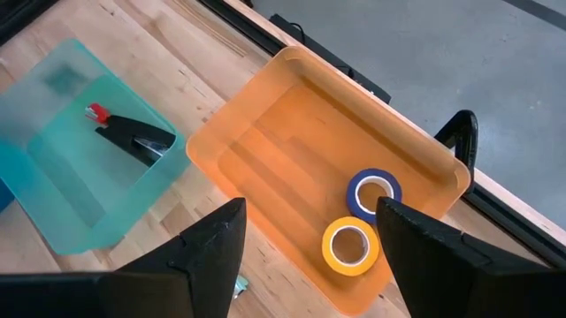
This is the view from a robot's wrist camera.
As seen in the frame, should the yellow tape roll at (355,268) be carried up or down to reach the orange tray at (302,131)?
up
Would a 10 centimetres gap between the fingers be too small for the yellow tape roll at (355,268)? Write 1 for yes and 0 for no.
0
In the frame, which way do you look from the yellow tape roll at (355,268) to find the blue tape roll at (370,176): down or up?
up
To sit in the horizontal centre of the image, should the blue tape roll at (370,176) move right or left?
left
